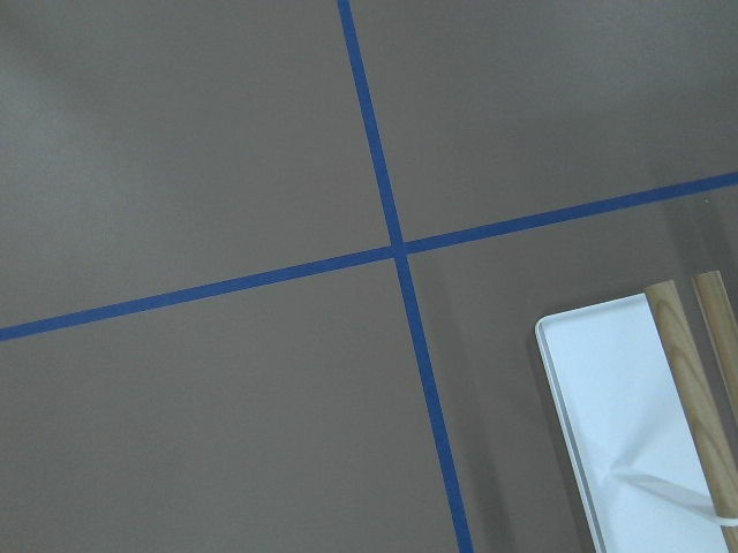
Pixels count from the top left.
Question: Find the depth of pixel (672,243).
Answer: The camera is 41.3 cm from pixel (672,243).

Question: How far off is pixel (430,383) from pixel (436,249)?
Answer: approx 10.3 cm

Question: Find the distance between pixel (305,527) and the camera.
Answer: It's 38.8 cm away.

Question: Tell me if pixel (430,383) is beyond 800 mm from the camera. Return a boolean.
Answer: false

